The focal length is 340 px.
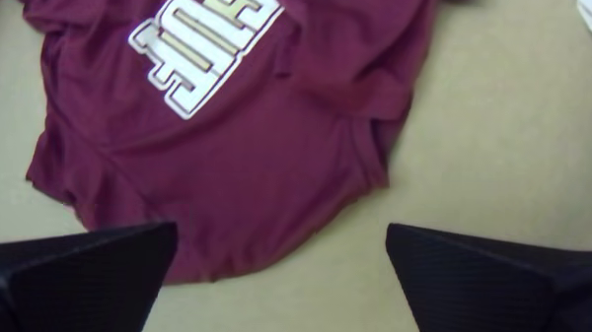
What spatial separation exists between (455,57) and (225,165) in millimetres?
186

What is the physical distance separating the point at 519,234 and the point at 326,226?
14.8 cm

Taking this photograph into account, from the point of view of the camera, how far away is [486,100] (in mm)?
220

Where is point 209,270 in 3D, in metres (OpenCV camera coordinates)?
(-0.059, 0.073, 0.223)

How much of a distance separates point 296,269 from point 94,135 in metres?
0.18

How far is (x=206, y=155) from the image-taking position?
9.22 inches

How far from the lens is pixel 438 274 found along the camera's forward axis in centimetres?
7.7

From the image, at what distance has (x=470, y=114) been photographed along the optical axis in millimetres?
221

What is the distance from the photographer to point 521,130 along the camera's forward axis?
0.21 meters

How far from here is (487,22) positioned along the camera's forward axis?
0.731 ft

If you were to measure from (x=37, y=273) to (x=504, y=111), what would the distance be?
0.893ft

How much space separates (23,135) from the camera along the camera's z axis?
261mm

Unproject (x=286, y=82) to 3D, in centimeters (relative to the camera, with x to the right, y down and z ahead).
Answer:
(-0.6, -5.9, 23.4)

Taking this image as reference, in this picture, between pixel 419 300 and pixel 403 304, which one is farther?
pixel 403 304

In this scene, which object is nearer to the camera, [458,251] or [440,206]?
[458,251]

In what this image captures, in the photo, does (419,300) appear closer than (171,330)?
Yes

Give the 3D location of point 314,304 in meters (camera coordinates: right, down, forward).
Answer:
(0.013, 0.097, 0.223)

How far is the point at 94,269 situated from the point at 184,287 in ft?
0.62

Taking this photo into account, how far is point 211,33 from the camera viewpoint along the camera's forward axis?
24.3 centimetres

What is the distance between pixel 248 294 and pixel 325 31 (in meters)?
0.18

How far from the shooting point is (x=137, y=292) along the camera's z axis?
7.9 cm
